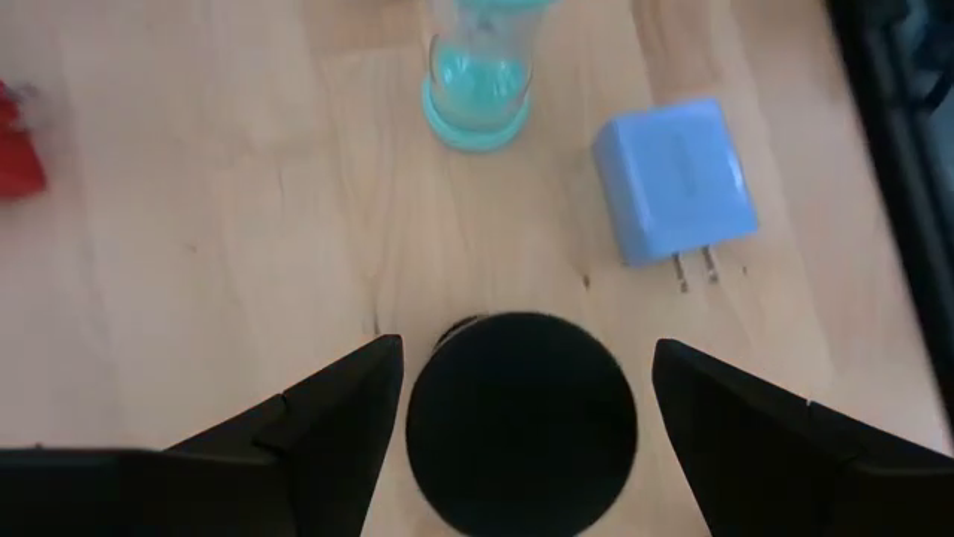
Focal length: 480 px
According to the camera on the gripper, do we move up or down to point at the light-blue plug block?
Up

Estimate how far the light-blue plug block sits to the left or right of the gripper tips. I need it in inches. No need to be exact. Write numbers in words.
Two inches right

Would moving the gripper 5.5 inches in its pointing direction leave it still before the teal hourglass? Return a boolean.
False

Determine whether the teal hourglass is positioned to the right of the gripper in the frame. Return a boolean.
False

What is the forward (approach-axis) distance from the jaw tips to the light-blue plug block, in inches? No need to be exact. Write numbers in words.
Three inches

